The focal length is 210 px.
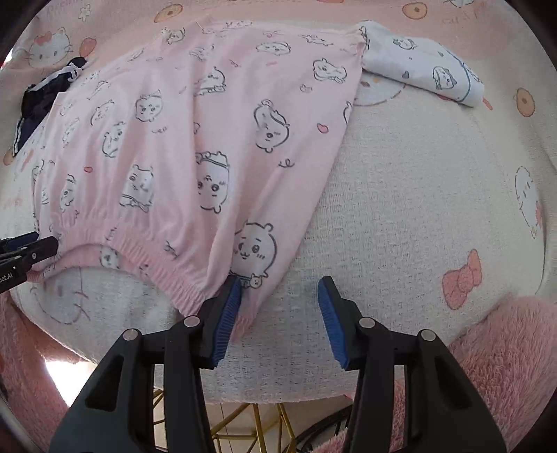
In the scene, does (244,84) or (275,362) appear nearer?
(275,362)

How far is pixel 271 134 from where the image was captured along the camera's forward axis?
0.459ft

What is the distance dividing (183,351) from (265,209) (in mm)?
90

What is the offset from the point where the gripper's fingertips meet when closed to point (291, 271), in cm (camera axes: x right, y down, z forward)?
(0.6, -1.4, -0.8)

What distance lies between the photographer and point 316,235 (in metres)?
0.125

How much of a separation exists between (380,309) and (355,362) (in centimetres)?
6.2

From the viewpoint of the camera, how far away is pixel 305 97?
0.150 meters

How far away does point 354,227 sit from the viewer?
4.93 inches

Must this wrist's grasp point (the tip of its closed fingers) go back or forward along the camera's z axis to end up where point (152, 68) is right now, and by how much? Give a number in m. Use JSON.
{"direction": "forward", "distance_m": 0.035}

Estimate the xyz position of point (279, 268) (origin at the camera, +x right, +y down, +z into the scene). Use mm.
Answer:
(1, 20, 120)

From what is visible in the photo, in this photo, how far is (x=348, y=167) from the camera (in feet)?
0.444

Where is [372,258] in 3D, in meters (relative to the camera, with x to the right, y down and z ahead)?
(0.057, 0.016, 0.120)

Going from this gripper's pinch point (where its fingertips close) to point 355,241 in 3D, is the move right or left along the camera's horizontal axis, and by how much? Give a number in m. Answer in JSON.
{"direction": "right", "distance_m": 0.046}

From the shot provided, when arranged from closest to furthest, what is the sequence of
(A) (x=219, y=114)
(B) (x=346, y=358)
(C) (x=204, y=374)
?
1. (B) (x=346, y=358)
2. (C) (x=204, y=374)
3. (A) (x=219, y=114)

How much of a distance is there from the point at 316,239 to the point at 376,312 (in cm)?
5.8

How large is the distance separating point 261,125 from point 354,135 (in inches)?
2.74

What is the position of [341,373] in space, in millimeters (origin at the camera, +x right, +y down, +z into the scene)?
(38, 84, 104)

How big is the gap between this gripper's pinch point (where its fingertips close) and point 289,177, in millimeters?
71

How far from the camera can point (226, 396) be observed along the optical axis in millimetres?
101

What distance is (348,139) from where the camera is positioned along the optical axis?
0.142m

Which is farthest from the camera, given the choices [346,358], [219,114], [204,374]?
[219,114]

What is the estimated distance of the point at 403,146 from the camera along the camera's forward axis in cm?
13.9

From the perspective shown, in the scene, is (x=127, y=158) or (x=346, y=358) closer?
(x=346, y=358)

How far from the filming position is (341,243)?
123mm

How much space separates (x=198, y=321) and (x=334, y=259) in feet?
0.268

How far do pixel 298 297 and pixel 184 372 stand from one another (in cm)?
7.8

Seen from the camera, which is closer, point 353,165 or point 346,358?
point 346,358
